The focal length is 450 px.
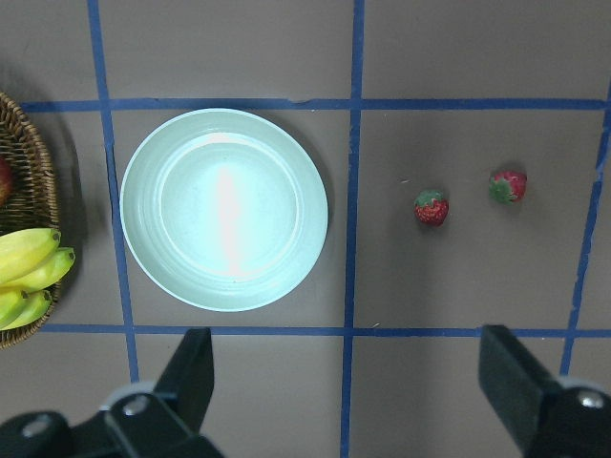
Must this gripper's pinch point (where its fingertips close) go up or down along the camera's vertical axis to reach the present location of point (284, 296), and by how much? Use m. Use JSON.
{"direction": "down", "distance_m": 0.034}

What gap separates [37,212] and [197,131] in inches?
7.11

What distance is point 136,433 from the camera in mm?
89

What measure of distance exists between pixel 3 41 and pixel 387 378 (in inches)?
20.07

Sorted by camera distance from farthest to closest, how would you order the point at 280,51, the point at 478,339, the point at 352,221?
the point at 478,339 → the point at 352,221 → the point at 280,51

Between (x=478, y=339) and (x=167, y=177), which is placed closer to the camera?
(x=167, y=177)

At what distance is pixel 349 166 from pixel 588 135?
0.228 metres

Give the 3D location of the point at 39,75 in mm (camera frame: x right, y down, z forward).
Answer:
(-257, -143, 417)

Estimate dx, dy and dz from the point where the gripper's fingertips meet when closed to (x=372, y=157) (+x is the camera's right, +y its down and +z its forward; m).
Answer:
(0.047, -0.106, 0.273)

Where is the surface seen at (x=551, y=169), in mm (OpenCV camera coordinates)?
(231, -57, 432)

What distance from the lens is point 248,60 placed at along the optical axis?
41.0cm

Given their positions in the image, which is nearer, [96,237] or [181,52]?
[181,52]

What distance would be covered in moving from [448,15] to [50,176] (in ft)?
1.272

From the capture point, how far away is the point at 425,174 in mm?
436

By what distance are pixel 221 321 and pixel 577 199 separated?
0.384 metres

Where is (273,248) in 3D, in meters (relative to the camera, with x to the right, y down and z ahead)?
(-0.040, 0.021, 0.451)

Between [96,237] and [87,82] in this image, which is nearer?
[87,82]

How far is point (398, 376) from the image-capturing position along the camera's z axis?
49.7 centimetres

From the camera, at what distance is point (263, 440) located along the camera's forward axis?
52.4 centimetres

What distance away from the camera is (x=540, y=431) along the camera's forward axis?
0.081 meters

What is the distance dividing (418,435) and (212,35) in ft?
1.579

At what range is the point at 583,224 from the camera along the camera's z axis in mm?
447

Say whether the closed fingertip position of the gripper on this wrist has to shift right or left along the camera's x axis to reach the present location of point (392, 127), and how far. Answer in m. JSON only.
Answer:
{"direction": "right", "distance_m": 0.064}

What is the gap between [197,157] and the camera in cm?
42.8

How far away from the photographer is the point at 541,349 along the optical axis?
0.484m

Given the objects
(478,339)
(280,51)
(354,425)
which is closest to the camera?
(280,51)

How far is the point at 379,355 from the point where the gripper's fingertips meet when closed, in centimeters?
35.2
